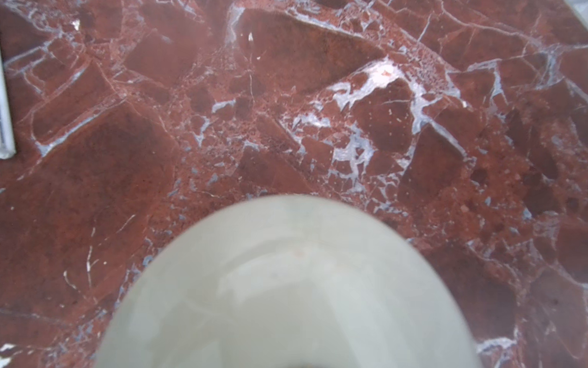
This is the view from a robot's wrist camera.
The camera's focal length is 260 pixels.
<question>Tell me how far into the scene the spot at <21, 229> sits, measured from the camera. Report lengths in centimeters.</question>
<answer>11.3</answer>
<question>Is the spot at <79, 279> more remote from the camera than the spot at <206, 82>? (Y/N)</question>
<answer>N</answer>
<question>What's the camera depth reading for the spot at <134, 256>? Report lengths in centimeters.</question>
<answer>11.8</answer>
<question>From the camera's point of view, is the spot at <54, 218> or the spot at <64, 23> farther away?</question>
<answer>spot at <64, 23></answer>
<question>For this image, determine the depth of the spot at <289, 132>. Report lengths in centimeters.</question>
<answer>14.9</answer>
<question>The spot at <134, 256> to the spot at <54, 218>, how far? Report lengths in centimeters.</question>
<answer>4.3</answer>
